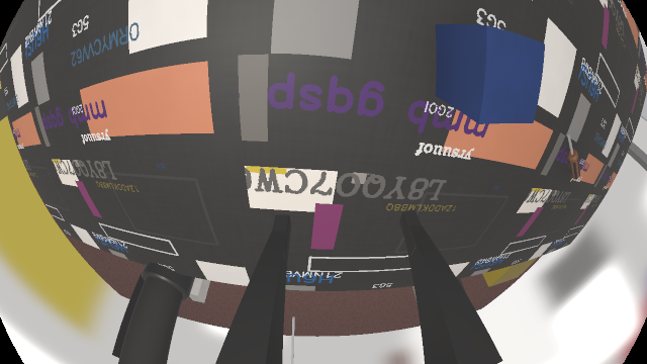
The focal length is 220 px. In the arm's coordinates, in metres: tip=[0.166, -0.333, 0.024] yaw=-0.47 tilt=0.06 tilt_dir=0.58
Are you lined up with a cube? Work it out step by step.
Cube: pixel (488, 73)
Going straight down, the gripper lands at: (338, 166)
Gap right in the picture ≈ 0.066 m
Gap up in the picture ≈ 0.082 m
Picture right, in the arm's axes = (cos(yaw), sin(yaw)) = (cos(-0.47), sin(-0.47)) = (0.892, -0.453)
Picture up, in the arm's axes = (-sin(yaw), cos(yaw)) = (0.453, 0.892)
Move = gap right × picture right + gap up × picture up = 0.066 × (0.892, -0.453) + 0.082 × (0.453, 0.892) = (0.096, 0.043) m
Goal = tip + move = (0.166, -0.333) + (0.096, 0.043) = (0.262, -0.290) m
Distance to move = √(0.096² + 0.043²) = 0.105 m
Lined up (within 0.02 m)? 0.105 ≥ 0.02, so no
